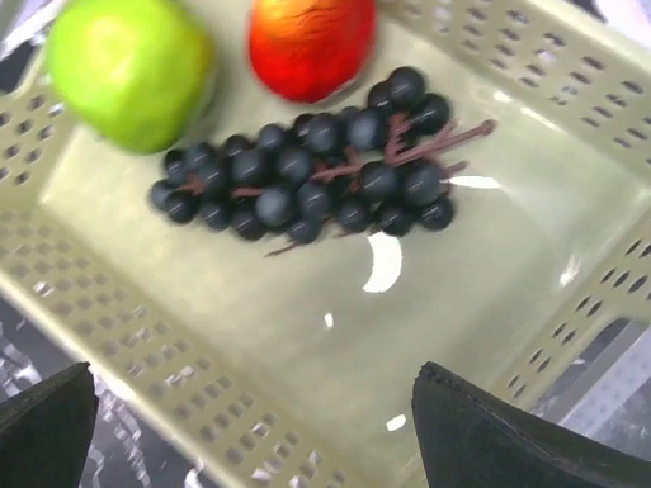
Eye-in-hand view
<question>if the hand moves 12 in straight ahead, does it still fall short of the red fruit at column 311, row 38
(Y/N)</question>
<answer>N</answer>
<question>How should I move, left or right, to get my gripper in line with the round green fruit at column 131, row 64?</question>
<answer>left</answer>
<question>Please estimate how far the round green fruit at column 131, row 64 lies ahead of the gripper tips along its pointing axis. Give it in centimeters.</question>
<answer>14.5</answer>
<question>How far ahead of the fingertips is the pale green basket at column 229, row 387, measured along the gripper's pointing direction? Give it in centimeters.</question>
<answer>7.2</answer>
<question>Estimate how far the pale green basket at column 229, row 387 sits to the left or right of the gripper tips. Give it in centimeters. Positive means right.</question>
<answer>-1.3</answer>
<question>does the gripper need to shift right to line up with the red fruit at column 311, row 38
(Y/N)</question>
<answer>Y</answer>
